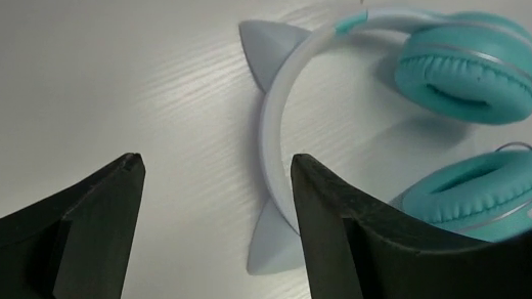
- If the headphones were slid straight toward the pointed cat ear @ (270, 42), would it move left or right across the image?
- Left.
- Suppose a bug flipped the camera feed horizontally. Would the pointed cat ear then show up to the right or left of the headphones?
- Right.
